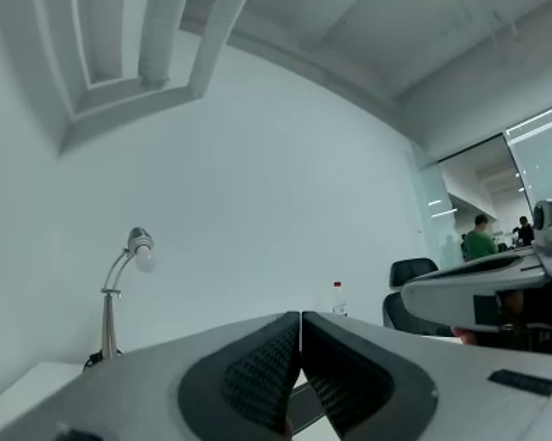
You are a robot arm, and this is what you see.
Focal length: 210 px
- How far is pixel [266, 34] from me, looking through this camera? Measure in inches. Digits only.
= 60.7
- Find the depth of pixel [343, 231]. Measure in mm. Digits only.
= 1150
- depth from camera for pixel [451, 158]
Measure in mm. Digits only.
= 2139
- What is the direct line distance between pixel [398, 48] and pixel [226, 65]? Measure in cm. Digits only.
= 231.3
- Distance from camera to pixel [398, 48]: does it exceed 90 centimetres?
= yes
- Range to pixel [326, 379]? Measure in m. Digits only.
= 0.080
